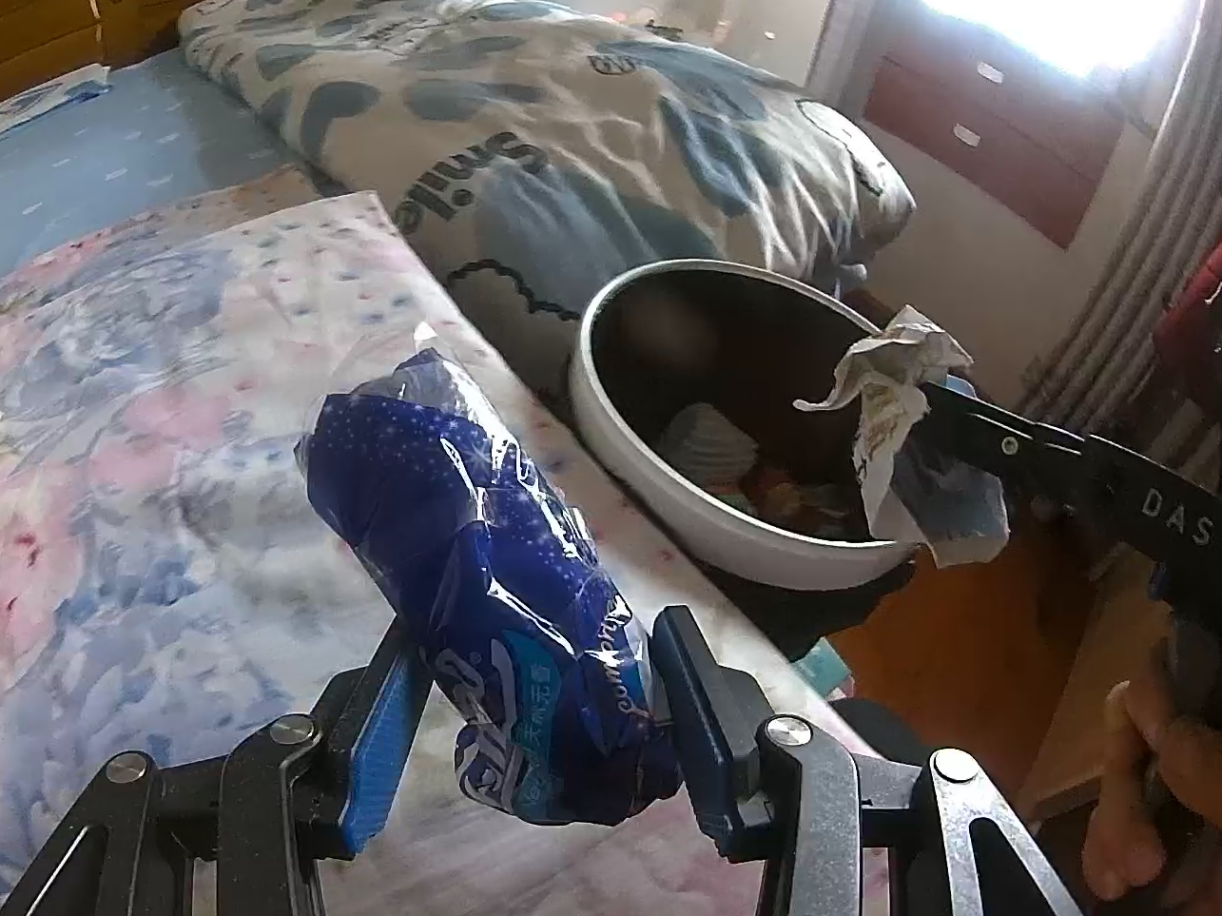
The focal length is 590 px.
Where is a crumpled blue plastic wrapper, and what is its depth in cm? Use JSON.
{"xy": [500, 553], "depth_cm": 10.7}
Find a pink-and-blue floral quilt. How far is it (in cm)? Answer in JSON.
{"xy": [120, 457], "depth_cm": 21.3}
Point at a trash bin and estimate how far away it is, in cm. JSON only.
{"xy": [643, 457], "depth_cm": 21.6}
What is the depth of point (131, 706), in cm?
14.8
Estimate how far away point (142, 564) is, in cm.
18.3
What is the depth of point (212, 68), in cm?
95.5
